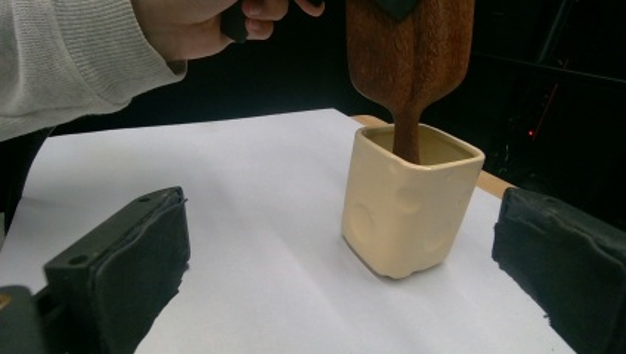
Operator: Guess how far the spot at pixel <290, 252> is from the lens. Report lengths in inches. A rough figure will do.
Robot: 11 inches.
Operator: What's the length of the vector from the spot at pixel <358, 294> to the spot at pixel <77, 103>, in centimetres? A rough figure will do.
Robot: I'd say 26 centimetres.
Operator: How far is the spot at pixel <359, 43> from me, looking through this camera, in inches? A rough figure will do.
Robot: 9 inches or so.
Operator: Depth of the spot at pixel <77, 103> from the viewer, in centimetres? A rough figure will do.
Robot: Maybe 24 centimetres.
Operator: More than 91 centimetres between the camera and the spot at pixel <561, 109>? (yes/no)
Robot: Yes.
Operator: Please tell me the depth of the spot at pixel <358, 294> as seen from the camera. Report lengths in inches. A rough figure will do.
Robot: Looks like 10 inches.
